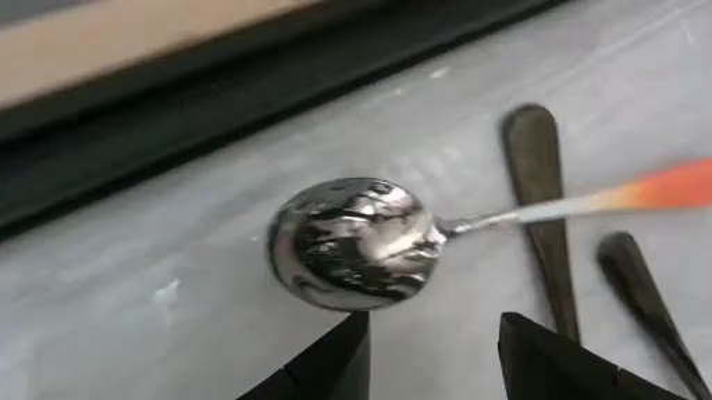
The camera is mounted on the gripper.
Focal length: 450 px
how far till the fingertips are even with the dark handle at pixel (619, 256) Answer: approx. 4.7 centimeters
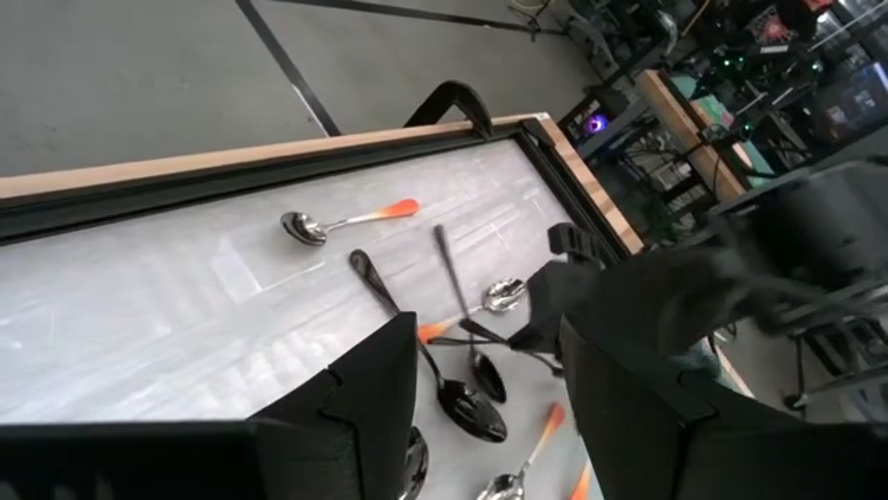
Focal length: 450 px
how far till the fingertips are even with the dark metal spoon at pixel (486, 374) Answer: approx. 25.4 centimeters
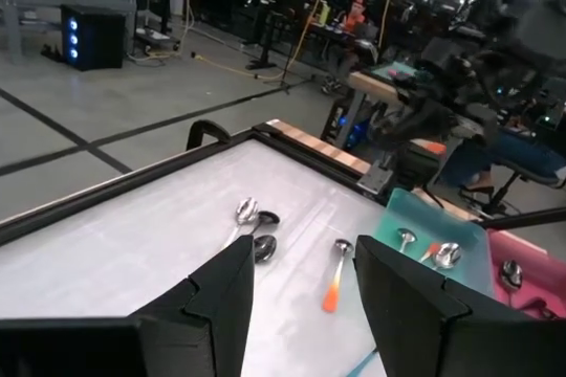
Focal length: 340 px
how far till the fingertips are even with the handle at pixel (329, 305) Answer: approx. 28.2 centimeters
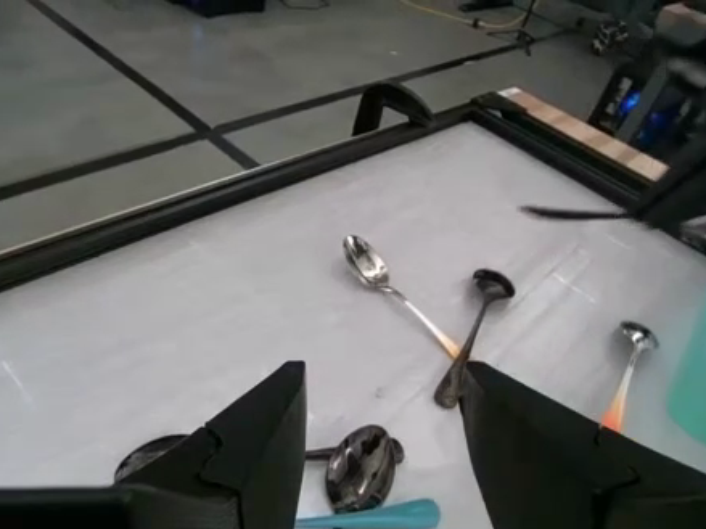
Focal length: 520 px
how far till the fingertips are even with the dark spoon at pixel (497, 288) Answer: approx. 33.5 centimeters
